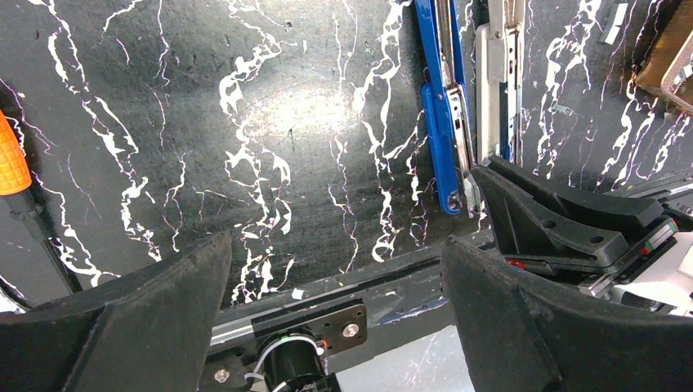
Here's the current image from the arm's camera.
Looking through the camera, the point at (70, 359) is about 62 millimetres away.
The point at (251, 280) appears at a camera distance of 347 millimetres.
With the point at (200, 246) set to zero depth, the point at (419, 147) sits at 224 millimetres.
